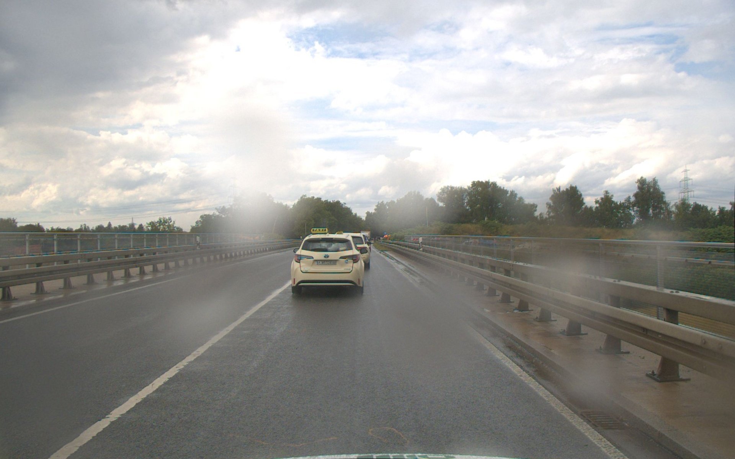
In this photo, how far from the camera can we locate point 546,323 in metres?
9.74

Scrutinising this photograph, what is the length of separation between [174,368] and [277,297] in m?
7.32

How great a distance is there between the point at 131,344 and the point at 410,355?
3803 mm

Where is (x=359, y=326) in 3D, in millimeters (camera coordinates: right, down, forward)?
(-226, 1536, 9897)

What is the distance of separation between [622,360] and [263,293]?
32.6 ft

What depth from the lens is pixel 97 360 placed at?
720 centimetres

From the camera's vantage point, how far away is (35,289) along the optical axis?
49.4ft

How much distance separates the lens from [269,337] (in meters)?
8.83

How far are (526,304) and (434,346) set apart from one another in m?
3.46

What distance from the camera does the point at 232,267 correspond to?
2610cm

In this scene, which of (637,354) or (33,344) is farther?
(33,344)

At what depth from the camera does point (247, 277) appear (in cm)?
2062

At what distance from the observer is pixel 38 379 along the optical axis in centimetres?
642

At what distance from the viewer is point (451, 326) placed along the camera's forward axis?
32.3ft

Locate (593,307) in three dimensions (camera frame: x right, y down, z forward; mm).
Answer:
(2596, 921, 7309)

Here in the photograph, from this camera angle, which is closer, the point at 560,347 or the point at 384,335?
the point at 560,347

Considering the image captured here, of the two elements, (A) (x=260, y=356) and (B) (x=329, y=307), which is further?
(B) (x=329, y=307)

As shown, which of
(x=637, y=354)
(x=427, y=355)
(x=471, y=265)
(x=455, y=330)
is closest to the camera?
(x=637, y=354)

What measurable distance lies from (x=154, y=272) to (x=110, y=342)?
1380 centimetres

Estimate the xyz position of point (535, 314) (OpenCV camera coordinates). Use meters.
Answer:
(2.82, 1.46, 10.73)

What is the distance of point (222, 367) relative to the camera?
274 inches

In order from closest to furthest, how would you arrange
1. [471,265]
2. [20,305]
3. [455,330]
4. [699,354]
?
[699,354], [455,330], [20,305], [471,265]

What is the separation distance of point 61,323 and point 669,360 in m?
8.89
